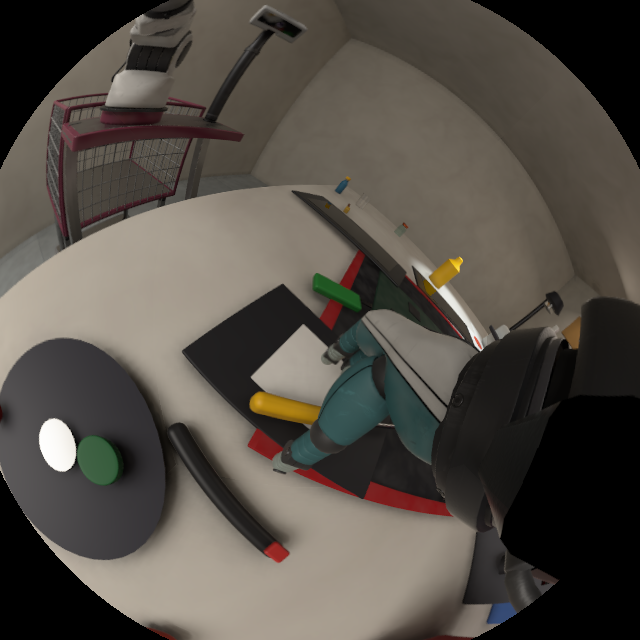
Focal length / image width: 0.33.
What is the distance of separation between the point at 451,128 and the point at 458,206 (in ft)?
3.334

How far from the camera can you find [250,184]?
228.2 cm

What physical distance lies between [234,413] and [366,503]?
19.0 cm

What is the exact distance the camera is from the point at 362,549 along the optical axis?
0.139 m

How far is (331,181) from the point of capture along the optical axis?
231.3 centimetres

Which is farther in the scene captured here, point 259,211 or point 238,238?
point 259,211

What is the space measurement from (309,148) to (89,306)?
2948 millimetres

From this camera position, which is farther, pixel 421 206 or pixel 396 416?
pixel 421 206

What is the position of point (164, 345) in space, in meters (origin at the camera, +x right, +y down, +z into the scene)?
(-0.154, 0.025, 0.172)

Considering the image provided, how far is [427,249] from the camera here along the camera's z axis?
7.935 ft

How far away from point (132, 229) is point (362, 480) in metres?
0.450

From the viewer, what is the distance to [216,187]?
180.3 centimetres

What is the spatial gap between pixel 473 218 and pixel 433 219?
0.550m

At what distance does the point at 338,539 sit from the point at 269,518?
86 mm

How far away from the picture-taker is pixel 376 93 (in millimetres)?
1426

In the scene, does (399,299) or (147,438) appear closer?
(147,438)

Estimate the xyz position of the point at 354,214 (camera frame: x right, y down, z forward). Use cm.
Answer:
(16.1, -49.3, 90.5)

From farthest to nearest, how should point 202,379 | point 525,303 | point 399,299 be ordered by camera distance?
point 525,303 → point 399,299 → point 202,379

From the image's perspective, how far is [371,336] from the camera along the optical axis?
10.9cm

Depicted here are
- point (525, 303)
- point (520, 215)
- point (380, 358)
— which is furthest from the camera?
point (525, 303)

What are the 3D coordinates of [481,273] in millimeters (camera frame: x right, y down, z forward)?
(2209, -636, 2286)

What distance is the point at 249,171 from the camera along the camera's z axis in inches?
96.08

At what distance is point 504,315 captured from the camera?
7.984ft
